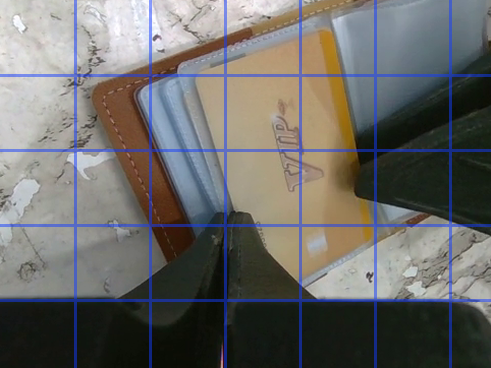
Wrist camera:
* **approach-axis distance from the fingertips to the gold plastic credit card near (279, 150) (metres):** 0.021
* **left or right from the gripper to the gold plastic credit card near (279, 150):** right
